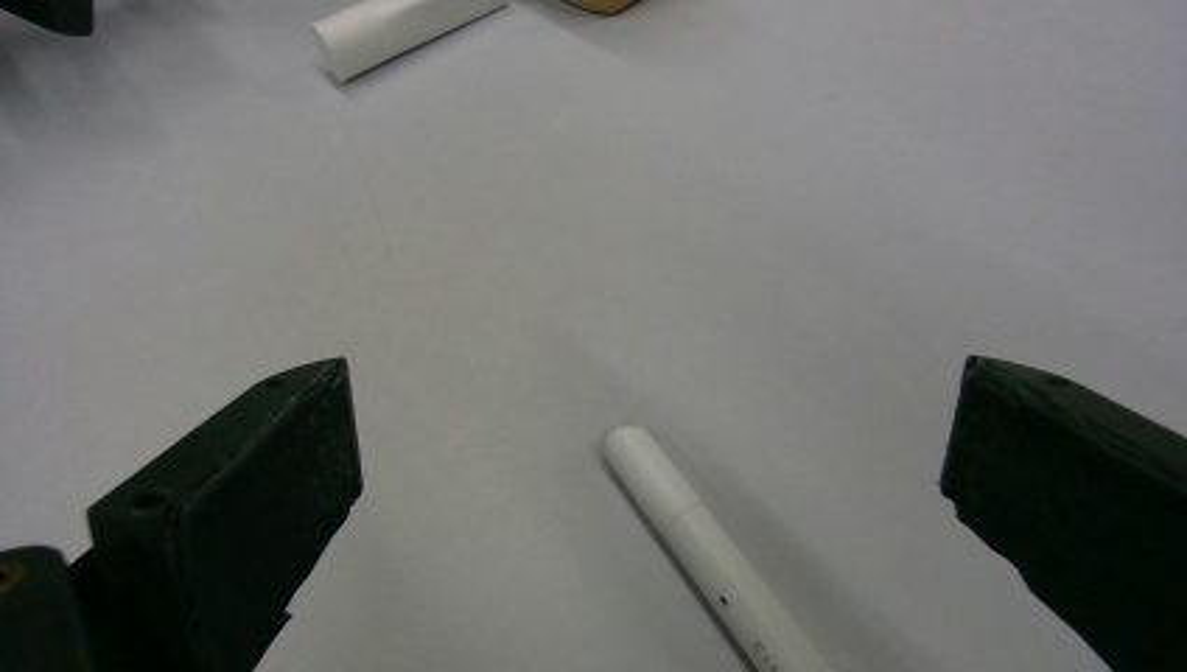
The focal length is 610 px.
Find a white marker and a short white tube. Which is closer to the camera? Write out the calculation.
White marker: at (776, 645), depth ≈ 12.6 cm
Short white tube: at (376, 29), depth ≈ 25.6 cm
Depths: 12.6 < 25.6
Closer: white marker
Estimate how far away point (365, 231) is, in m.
0.216
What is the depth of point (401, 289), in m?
0.200
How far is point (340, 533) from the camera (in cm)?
15.6
